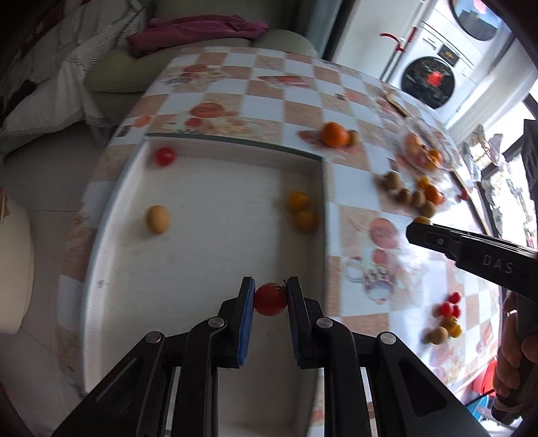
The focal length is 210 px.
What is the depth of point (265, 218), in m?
0.208
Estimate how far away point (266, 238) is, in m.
0.200
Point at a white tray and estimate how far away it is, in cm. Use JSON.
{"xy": [208, 266], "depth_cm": 18.1}
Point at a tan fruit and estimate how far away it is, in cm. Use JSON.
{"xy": [157, 219], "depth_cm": 16.7}
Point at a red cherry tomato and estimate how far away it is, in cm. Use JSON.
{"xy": [269, 303], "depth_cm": 10.8}
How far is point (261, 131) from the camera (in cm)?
25.8
